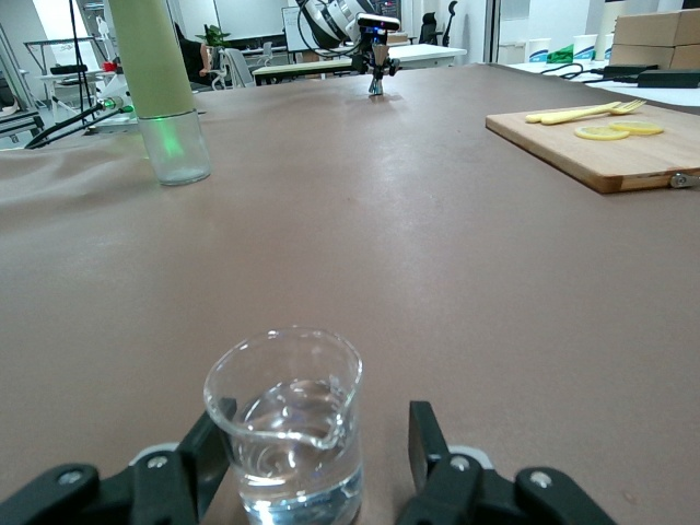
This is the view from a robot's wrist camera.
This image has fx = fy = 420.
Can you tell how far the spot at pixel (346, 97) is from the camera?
The spot at pixel (346, 97) sits about 1.103 m away.
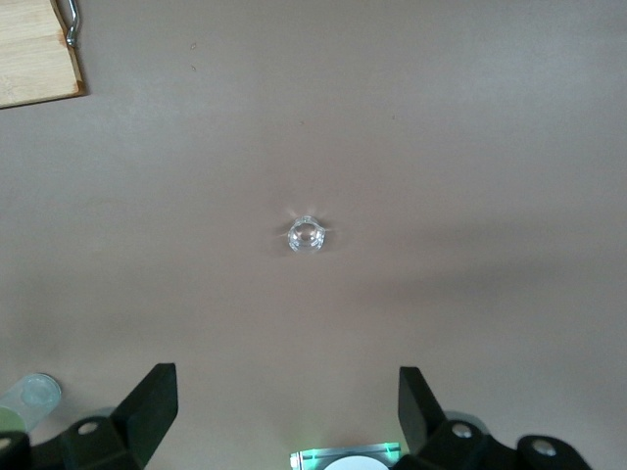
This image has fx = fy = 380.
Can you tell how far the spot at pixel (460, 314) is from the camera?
The spot at pixel (460, 314) sits about 0.616 m away.
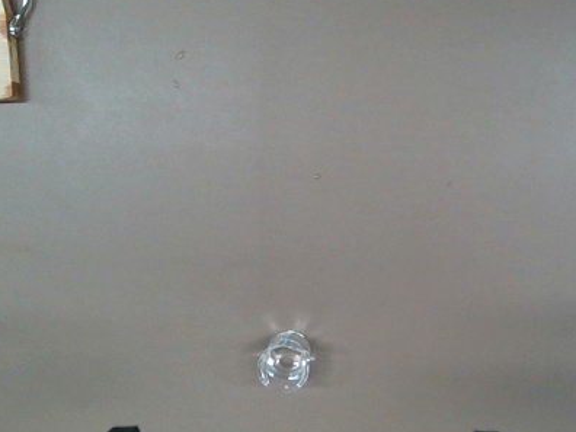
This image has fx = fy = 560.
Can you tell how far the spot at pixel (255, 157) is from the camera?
The spot at pixel (255, 157) sits about 0.575 m away.
